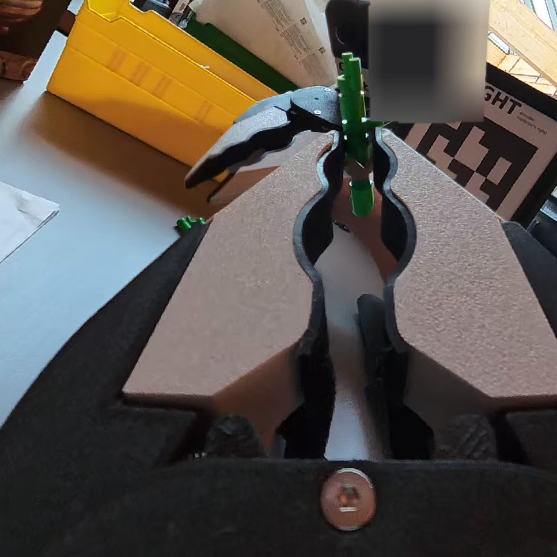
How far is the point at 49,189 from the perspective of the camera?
1.119 feet

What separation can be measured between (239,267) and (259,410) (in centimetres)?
2.5

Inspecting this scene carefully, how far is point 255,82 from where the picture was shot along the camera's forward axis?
0.652m

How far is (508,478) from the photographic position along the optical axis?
0.054 m

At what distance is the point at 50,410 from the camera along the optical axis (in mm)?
75

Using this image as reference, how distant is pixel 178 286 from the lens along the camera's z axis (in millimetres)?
88

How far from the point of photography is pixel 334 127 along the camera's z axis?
33.1cm

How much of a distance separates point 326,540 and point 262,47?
848mm

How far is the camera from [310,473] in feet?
0.193

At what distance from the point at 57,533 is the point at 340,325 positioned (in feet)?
1.218

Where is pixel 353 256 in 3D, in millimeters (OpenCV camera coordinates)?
(103, -32, 612)

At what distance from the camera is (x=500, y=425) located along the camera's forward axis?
0.063m

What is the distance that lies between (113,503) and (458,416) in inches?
1.65

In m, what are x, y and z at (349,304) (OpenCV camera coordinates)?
(0.075, 0.022, 0.473)

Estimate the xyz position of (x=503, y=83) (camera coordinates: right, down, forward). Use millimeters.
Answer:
(322, -277, 578)

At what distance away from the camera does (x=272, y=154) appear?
0.304 m
